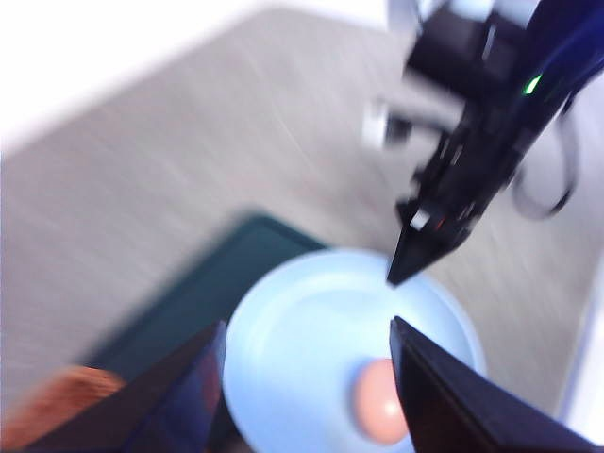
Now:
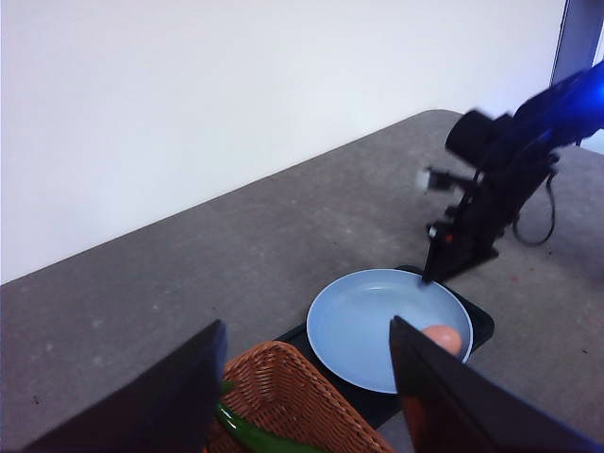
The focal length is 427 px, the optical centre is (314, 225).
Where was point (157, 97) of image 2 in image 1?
out of view
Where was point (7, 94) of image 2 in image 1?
out of view
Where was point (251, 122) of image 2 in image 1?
[9, 39]
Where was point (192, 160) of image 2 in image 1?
out of view
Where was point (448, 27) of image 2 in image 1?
out of view
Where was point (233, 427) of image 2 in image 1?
out of view
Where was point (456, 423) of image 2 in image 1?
on the gripper
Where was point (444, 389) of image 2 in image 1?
on the gripper
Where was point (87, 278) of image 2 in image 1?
out of view
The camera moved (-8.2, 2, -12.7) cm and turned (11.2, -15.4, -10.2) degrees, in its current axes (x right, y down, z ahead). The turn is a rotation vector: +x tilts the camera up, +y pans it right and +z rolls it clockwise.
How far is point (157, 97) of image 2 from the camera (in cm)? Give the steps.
In image 1: out of view, so can't triangulate
Depth by eye ≈ 72.9 cm
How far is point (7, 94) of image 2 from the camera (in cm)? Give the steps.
In image 1: out of view, so can't triangulate
Depth by eye ≈ 60.0 cm
